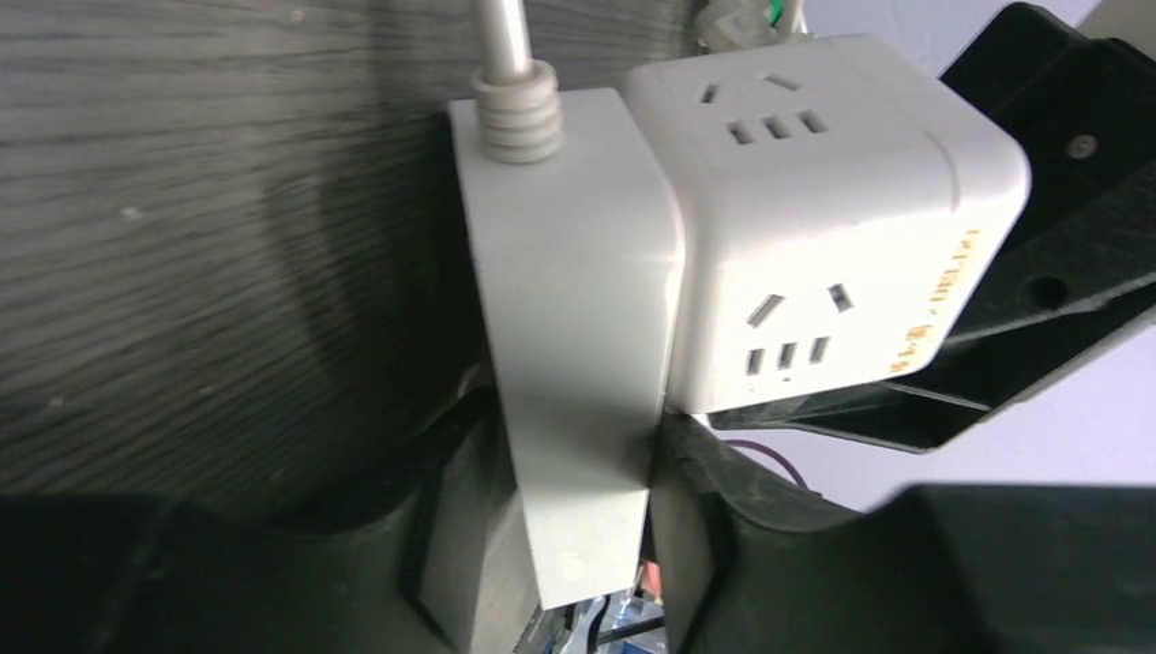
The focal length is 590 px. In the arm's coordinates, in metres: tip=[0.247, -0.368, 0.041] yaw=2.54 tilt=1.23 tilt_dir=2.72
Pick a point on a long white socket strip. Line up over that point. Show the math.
Long white socket strip: pixel (571, 217)
Where the gripper would land: (471, 374)
Error right in the picture ≈ -0.025 m (as if seen from straight overhead; perspective puts the point's pixel right of the landing spot)
Error up in the picture ≈ 0.068 m
Picture right, in the arm's axes = (cos(yaw), sin(yaw)) = (cos(2.54), sin(2.54)) = (-0.824, 0.566)
Picture up, in the arm's axes = (-sin(yaw), cos(yaw)) = (-0.566, -0.824)
Move = error right × picture right + error up × picture up = -0.025 × (-0.824, 0.566) + 0.068 × (-0.566, -0.824) = (-0.018, -0.070) m
Goal = tip + move = (0.247, -0.368) + (-0.018, -0.070) = (0.229, -0.438) m
Distance to move = √((-0.018)² + (-0.070)²) = 0.072 m
Lined up to begin with (within 0.02 m)? 0.072 ≥ 0.02, so no
